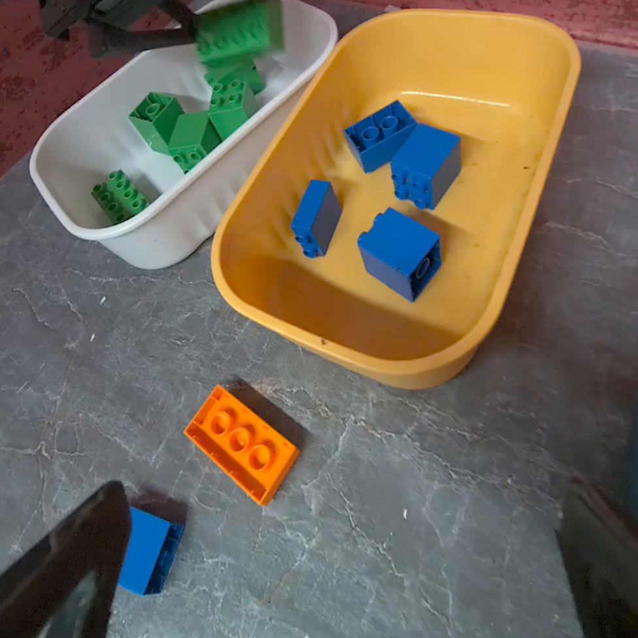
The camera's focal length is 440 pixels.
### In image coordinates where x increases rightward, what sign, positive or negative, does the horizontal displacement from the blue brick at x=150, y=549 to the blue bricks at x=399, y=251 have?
positive

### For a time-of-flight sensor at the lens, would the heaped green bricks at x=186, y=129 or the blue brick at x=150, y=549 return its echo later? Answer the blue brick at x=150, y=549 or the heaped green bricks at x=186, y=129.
the heaped green bricks

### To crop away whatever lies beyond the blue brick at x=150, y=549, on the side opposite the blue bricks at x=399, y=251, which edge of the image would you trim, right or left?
left

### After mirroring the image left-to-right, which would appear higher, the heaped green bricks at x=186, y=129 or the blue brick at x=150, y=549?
the heaped green bricks

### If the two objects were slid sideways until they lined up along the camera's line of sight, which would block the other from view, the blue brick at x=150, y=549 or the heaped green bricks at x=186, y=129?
the blue brick

